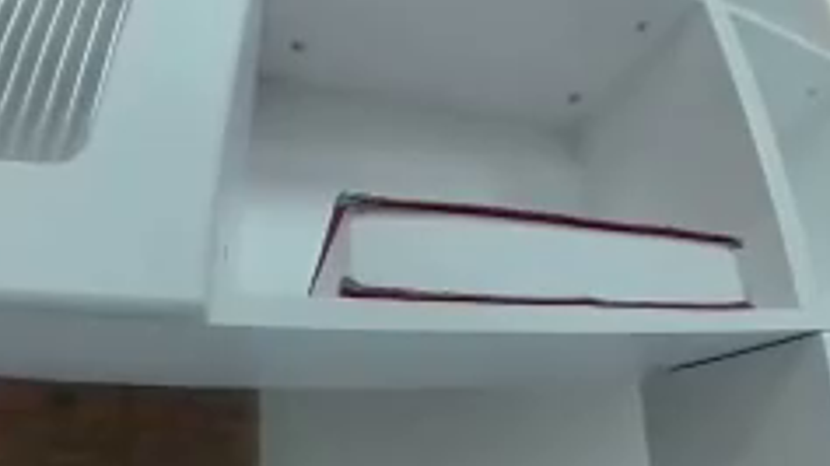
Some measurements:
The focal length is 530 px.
To grasp the book, what opening width is needed (cm)? -> Width-wise, the book comes in at 5.2 cm.
How far does the book lie from the point of view of this shot (cm)? -> The camera sees the book at a depth of 28.8 cm.
